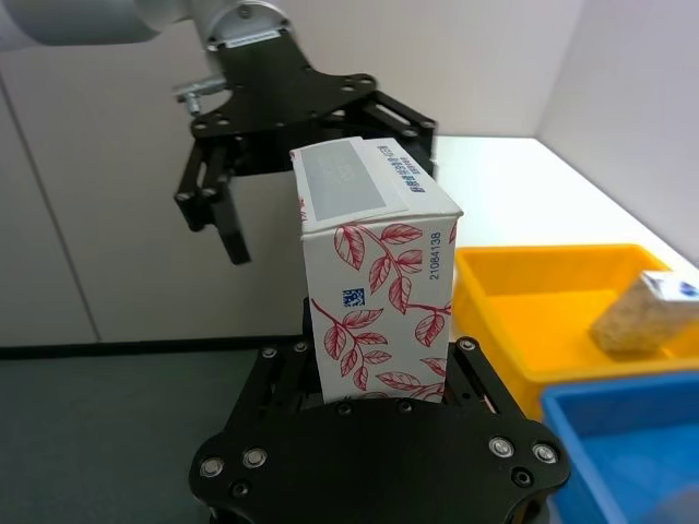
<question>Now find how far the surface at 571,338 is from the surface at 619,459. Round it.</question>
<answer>Somewhere around 13cm.</answer>
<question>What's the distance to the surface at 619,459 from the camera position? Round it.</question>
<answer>About 37cm from the camera.</answer>
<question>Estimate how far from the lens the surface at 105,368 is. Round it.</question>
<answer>I'd estimate 116cm.</answer>
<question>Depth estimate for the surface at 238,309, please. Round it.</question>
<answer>Estimated at 114cm.</answer>
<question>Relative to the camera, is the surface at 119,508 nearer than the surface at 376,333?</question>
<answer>no</answer>
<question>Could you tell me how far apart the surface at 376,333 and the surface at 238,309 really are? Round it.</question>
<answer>Best guess: 108cm.</answer>
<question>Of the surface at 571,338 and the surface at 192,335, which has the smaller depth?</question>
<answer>The surface at 571,338 is nearer the lens.</answer>
